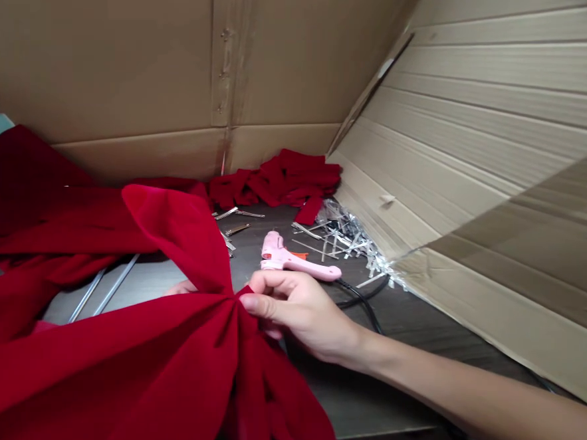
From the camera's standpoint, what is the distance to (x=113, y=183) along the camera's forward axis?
0.326 meters

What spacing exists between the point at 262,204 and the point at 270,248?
17.0cm

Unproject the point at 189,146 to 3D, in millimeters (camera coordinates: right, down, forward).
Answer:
(-198, -199, 388)

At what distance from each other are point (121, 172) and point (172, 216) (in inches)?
11.10

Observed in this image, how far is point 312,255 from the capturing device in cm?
39.1

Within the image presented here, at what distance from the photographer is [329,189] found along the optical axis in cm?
51.7

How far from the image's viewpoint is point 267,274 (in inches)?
8.06

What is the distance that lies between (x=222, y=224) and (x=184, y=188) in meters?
0.160

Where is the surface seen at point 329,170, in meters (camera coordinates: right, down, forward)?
(0.066, -0.136, 0.503)

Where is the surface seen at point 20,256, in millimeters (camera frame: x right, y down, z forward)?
(-397, 77, 199)

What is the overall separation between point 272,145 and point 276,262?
347 mm

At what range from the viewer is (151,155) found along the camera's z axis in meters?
0.347

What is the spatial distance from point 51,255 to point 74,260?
0.036 m

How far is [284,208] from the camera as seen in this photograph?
1.585 ft

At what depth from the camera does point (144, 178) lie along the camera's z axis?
0.374m

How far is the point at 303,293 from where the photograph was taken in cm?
20.3

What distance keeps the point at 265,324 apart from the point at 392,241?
0.941 ft

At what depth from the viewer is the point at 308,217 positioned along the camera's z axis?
1.534 ft
